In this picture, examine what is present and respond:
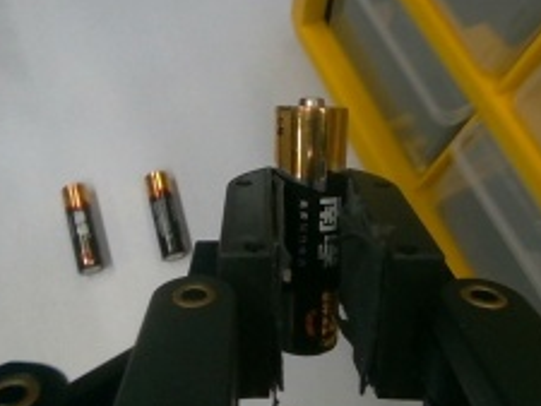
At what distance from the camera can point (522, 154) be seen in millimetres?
188

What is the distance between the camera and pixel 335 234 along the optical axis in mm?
95

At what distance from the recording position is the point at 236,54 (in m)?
0.34

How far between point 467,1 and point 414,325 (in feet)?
0.52

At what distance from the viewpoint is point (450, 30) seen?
0.20 m

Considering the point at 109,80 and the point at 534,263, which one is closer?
the point at 534,263

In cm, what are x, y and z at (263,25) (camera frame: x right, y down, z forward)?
(-0.5, -11.9, 34.6)

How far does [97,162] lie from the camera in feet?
1.00

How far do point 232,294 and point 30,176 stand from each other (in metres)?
0.27

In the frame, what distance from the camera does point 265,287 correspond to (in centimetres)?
7.5

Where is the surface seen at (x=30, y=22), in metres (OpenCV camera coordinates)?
(-0.159, -0.119, 0.336)

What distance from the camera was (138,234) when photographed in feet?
0.96

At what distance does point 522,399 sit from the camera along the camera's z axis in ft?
0.17

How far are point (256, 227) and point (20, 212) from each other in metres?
0.25

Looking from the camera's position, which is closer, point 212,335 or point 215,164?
point 212,335

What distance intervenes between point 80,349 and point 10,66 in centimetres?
18.5

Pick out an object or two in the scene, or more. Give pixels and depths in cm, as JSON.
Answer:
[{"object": "black-and-copper battery", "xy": [308, 215], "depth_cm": 9.3}]

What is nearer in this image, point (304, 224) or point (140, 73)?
point (304, 224)
